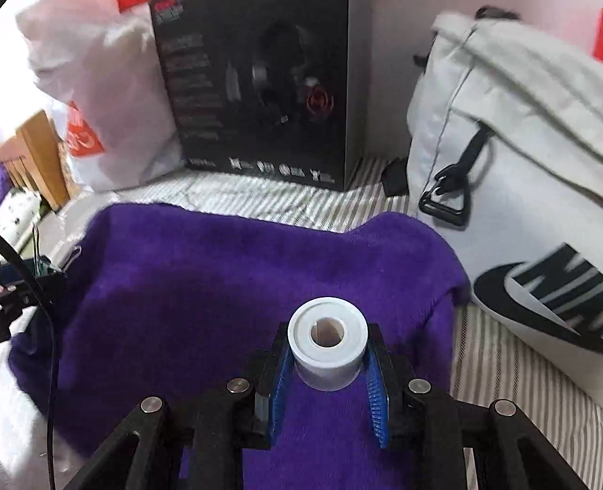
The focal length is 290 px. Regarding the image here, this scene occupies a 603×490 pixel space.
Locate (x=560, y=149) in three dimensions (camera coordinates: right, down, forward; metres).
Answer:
(0.139, -0.056, 0.103)

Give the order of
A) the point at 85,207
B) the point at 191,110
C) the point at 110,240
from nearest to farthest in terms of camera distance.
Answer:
the point at 110,240 → the point at 191,110 → the point at 85,207

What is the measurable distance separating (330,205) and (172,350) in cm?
19.6

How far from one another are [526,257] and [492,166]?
0.185ft

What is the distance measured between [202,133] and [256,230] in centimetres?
16.7

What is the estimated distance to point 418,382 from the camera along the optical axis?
0.07 metres

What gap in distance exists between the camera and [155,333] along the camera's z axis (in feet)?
0.64

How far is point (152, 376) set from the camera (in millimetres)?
170

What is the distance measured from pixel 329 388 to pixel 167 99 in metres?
0.35

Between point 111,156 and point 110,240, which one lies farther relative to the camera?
point 111,156

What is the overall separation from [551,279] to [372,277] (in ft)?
0.40

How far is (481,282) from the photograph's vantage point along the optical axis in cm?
16.2

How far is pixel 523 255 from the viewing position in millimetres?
129

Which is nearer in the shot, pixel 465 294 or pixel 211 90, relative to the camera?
pixel 465 294

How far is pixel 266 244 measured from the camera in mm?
217

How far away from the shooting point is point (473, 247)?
15.8 centimetres

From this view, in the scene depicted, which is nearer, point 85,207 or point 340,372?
point 340,372

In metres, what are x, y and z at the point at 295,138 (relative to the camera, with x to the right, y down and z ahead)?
(-0.007, -0.104, 0.267)

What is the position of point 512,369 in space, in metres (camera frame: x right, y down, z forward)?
(0.149, 0.088, 0.150)

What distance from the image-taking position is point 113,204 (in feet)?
0.86

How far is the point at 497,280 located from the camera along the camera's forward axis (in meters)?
0.15

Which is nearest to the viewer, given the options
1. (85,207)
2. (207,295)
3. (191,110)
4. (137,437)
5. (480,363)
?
(137,437)

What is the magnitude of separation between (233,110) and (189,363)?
23.5 cm
